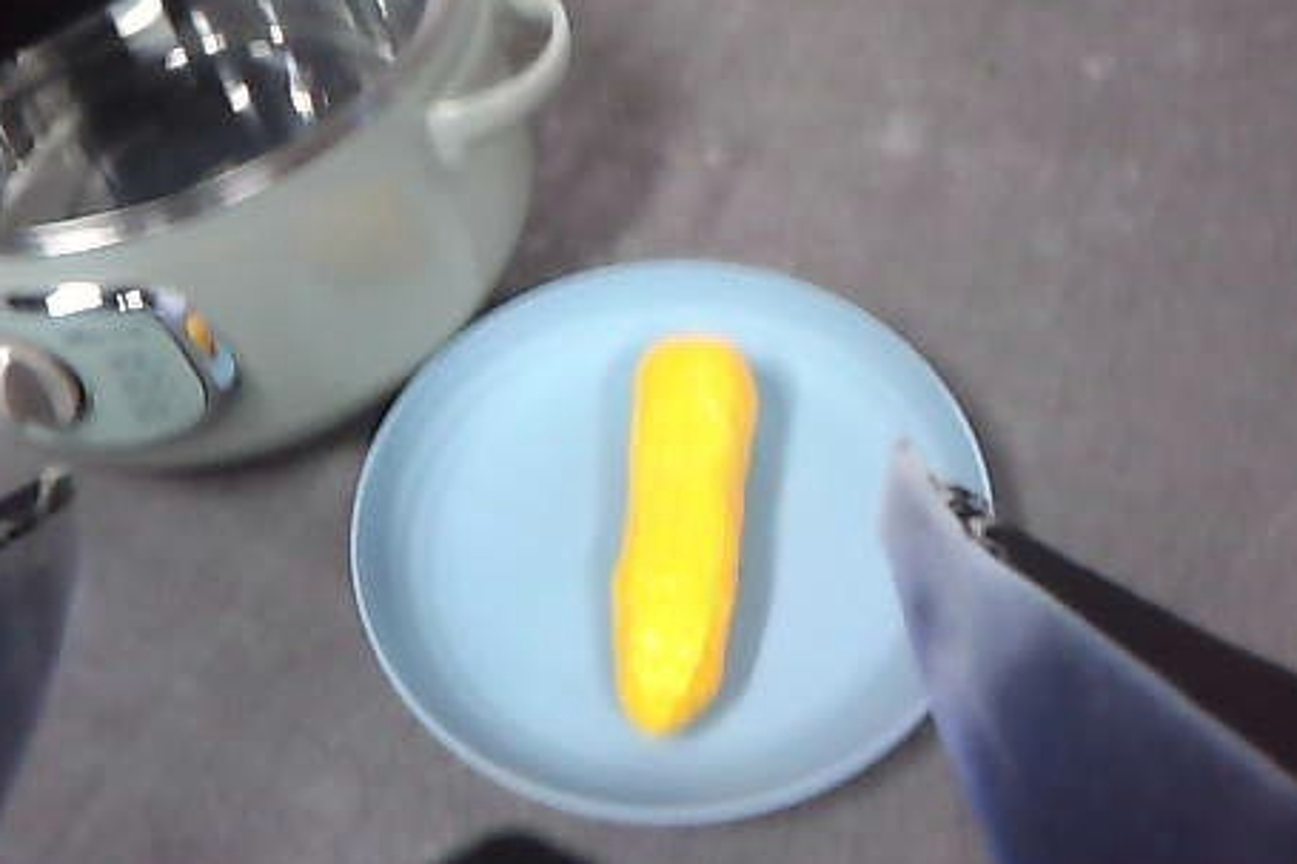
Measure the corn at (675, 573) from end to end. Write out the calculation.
True span ≈ 12.6 cm
Edges: (658, 734), (702, 338)
Span in pixels = √((702 - 658)² + (734 - 338)²) = 398 px
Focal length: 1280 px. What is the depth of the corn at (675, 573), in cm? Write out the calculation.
Depth = focal length · true span / span in pixels = 1280 · 12.6 / 398 = 40.5 cm
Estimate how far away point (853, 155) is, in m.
0.519
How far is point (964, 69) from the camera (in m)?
0.539
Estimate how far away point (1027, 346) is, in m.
0.442
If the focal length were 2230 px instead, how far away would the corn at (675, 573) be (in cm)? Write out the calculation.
Depth = focal length · true span / span in pixels = 2230 · 12.6 / 398 = 70.6 cm
